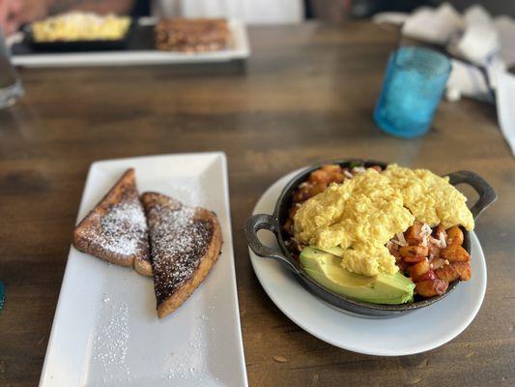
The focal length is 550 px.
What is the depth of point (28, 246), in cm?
56.7
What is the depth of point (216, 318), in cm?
48.7
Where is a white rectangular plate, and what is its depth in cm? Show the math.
Position in the image: (141, 57)
Opposite edges: (14, 63), (249, 47)
Apparent span = sqrt((249 - 14)^2 + (63 - 47)^2) = 236 px
True span ≈ 36.1 cm
Depth = focal length * true span / apparent span = 550 * 36.1 / 236 = 84.1 cm
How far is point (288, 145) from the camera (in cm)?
70.8
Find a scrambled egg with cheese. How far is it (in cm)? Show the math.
Position in the image: (377, 215)
Opposite edges: (296, 234), (462, 195)
Apparent span = sqrt((462 - 296)^2 + (234 - 195)^2) = 171 px
True span ≈ 15.2 cm
Depth = focal length * true span / apparent span = 550 * 15.2 / 171 = 48.9 cm
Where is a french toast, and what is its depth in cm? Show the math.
Position in the image: (179, 248)
Opposite edges: (179, 201), (179, 306)
Apparent span = 306 - 201 = 105 px
True span ≈ 10.0 cm
Depth = focal length * true span / apparent span = 550 * 10.0 / 105 = 52.4 cm
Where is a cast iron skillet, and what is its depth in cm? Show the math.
Position in the image: (318, 287)
Opposite edges: (252, 249), (496, 198)
Apparent span = sqrt((496 - 252)^2 + (249 - 198)^2) = 249 px
True span ≈ 22.2 cm
Depth = focal length * true span / apparent span = 550 * 22.2 / 249 = 49.0 cm
